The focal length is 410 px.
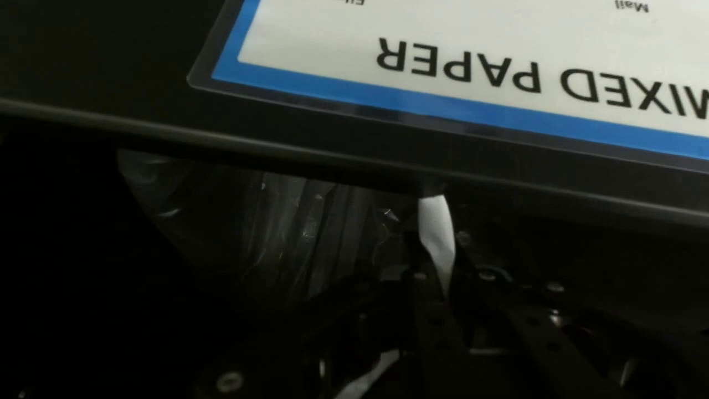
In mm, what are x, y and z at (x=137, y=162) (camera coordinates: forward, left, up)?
(209, 113, 21)

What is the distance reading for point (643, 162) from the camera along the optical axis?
15.1 cm

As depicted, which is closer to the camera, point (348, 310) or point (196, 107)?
point (348, 310)

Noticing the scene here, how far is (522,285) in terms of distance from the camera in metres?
0.123

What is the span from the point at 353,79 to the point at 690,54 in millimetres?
154

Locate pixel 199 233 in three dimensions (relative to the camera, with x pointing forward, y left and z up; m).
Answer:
(0.296, 0.114, -0.023)

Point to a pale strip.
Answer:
(371, 377)

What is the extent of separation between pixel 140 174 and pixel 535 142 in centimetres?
19.5

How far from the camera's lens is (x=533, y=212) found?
0.151 m

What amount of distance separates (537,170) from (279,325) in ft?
0.339

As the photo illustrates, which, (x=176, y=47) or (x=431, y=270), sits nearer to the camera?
(x=431, y=270)

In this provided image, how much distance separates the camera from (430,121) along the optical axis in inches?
5.96

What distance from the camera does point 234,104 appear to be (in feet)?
0.485

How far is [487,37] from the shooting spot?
0.577ft

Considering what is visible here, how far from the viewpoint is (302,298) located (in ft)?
1.611

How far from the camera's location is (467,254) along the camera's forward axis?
146 mm

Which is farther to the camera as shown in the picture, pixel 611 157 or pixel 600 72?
pixel 600 72

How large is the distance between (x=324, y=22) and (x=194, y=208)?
0.161 metres
